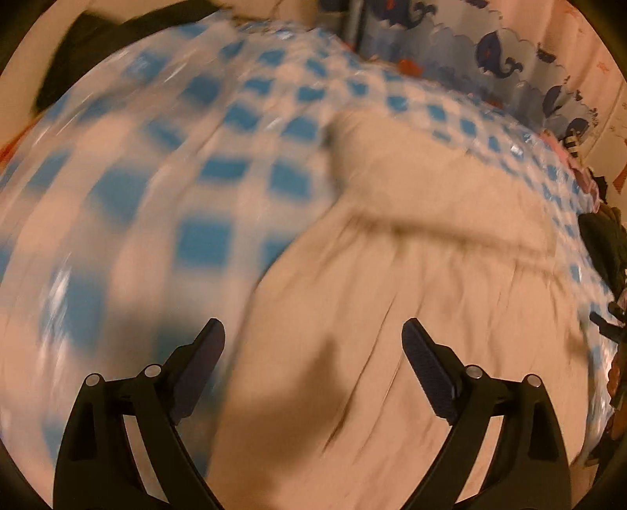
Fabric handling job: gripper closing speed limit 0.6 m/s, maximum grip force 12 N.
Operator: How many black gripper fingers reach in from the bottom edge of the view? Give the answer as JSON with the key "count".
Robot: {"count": 2}
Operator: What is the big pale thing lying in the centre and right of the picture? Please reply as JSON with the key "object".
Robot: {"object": "cream-coloured piece of fabric or clothing"}
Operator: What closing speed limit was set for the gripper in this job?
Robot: 0.6 m/s
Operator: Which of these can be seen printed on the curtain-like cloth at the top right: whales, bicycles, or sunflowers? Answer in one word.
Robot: Whales
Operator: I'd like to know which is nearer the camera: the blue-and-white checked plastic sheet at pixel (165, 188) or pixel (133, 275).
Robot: pixel (133, 275)
